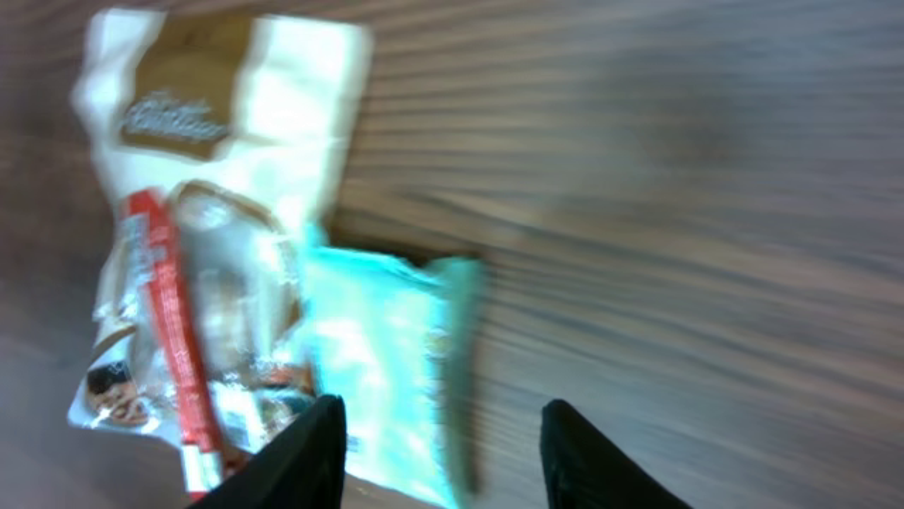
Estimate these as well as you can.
Q: Sideways adjustment for the teal packet at pixel (390, 311) in mm? Number only. Count right as positive.
A: -20
Q: What's the camera's distance to the teal packet at pixel (390, 311) in mm? Number only.
A: 159
